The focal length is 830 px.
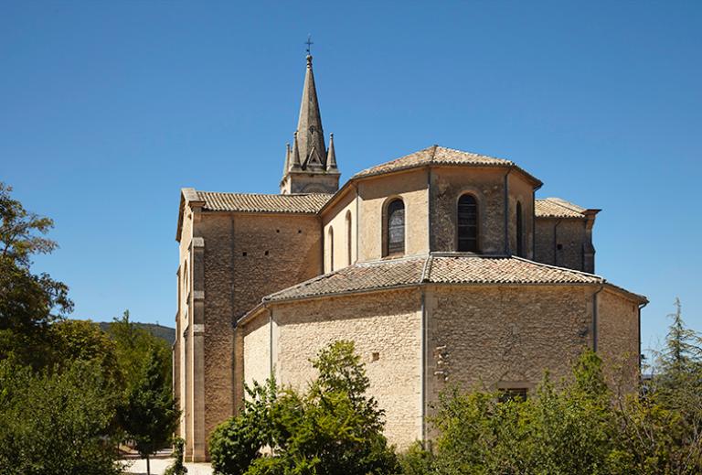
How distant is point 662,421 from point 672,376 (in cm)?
473

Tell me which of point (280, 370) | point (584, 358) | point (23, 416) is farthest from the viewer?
point (280, 370)

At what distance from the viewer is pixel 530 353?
2352 centimetres

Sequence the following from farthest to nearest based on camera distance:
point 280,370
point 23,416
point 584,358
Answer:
point 280,370
point 584,358
point 23,416

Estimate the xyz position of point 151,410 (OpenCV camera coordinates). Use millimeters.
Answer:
(-8318, 7195, 34438)

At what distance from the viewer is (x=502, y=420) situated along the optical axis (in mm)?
17656

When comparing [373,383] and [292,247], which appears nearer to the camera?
[373,383]

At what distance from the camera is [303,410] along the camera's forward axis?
73.0ft

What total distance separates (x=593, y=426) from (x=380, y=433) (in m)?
8.66

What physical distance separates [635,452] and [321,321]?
1140cm

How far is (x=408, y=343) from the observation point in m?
23.6

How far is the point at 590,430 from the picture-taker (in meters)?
16.0

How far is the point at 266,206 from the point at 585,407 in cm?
2143

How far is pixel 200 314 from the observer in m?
34.0

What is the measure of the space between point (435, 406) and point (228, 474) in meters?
6.93

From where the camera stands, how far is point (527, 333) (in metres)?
23.6

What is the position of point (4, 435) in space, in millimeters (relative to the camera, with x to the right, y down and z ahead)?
(-7466, 4250, 17797)

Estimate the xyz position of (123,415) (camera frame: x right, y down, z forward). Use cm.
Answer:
(-951, 743, 3462)

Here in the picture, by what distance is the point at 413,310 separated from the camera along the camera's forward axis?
928 inches

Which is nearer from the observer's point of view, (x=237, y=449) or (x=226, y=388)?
(x=237, y=449)

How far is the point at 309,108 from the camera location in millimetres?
53781

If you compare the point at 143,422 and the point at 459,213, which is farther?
the point at 143,422

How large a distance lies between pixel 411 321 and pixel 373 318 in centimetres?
142
